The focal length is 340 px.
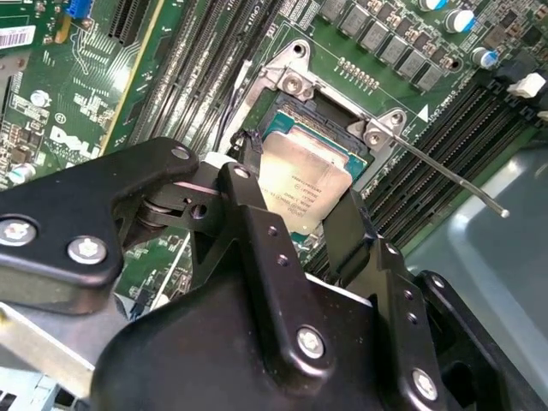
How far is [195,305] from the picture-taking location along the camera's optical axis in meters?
0.068

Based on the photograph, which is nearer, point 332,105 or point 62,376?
point 62,376

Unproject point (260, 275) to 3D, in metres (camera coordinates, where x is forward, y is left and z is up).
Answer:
(0.074, 0.003, -0.016)

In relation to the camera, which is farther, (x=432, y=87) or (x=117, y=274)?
(x=432, y=87)

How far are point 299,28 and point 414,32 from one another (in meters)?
0.049

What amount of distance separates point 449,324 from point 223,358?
7.7cm

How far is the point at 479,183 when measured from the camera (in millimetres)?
179

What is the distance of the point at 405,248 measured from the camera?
0.199 meters

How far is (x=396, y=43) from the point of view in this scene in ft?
0.452

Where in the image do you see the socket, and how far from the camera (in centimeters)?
(295,109), 15.8 centimeters

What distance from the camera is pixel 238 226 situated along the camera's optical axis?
91 mm

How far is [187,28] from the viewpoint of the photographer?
5.62 inches

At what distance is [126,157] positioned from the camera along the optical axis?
9.3 cm

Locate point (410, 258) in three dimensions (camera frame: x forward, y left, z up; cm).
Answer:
(20.2, -8.2, -3.3)

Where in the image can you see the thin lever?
(444, 172)

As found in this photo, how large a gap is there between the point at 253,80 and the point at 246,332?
0.390 feet

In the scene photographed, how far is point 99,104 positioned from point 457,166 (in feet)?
0.591

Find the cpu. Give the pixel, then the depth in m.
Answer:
(305,184), 0.152 m

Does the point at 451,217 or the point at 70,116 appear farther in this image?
the point at 451,217

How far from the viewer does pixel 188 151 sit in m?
0.111
